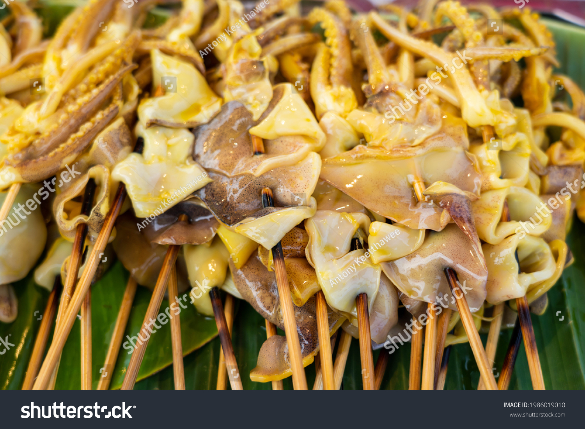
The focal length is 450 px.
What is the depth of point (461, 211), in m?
0.182
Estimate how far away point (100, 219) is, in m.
0.198
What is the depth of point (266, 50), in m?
0.232
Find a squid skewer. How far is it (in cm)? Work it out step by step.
Position in the image: (284, 292)
Endpoints: (256, 136), (302, 389)
Size in the image = √((302 − 256)² + (389 − 136)²) = 257 px
True size ≈ 10.0 cm
Depth = focal length × true size / size in the image = 450 × 10.0 / 257 = 17.5 cm
